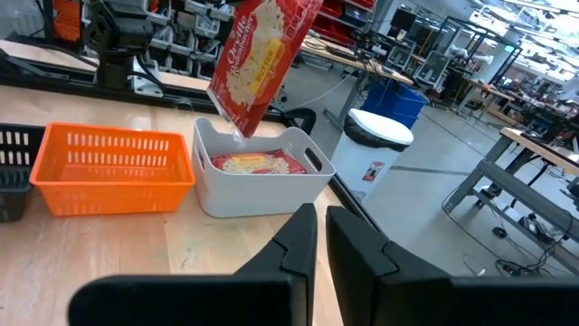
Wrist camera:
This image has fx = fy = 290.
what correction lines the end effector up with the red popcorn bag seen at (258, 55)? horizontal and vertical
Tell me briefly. About 1.8 in to the left and 2.2 in up.
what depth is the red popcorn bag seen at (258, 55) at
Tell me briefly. Looks like 12.0 in.
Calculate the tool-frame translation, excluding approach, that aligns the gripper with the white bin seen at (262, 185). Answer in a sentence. The in-plane displacement from the gripper axis to the white bin seen at (262, 185) amounts to 1.8 in to the left and 3.9 in down.
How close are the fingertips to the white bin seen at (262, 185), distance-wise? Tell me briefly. approx 10.5 in
